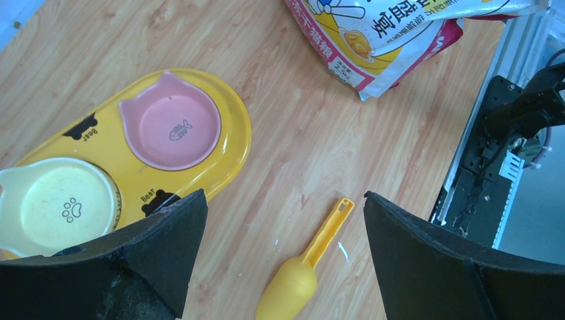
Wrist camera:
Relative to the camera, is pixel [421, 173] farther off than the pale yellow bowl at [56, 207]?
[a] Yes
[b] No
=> [a] Yes
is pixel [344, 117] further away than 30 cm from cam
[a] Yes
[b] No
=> [a] Yes
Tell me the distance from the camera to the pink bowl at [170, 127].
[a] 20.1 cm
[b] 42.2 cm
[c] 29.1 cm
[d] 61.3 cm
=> [b] 42.2 cm
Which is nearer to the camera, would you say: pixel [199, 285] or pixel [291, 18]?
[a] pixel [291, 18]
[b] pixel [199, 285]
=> [b] pixel [199, 285]
